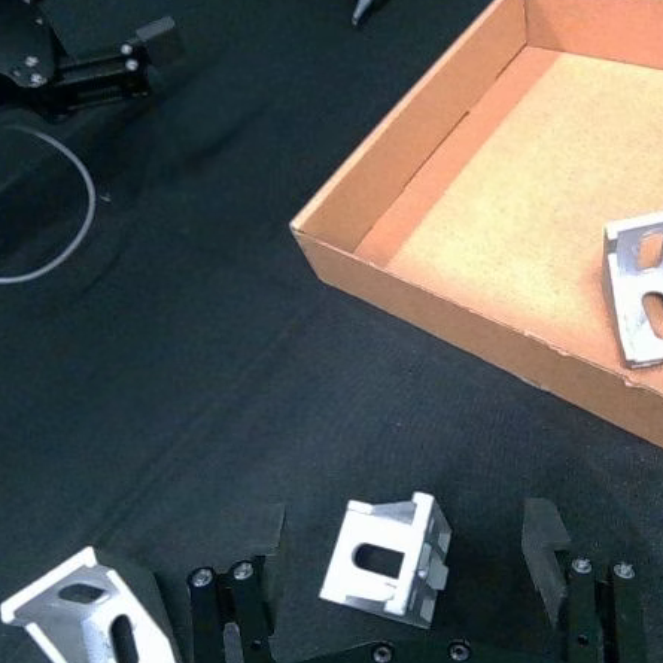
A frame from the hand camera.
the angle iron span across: 41 mm
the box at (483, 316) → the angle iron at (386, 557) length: 94 mm
